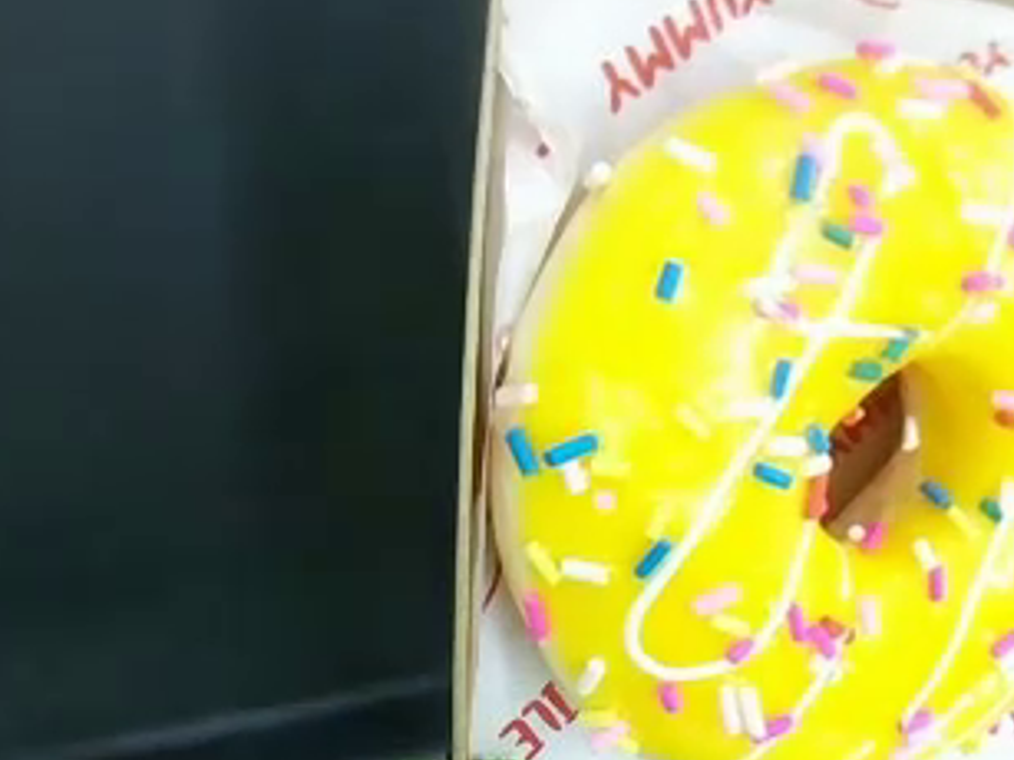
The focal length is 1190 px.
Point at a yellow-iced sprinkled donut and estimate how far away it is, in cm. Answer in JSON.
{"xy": [857, 226], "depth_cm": 11.5}
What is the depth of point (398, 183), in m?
0.256
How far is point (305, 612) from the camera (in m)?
0.266
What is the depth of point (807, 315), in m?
0.115
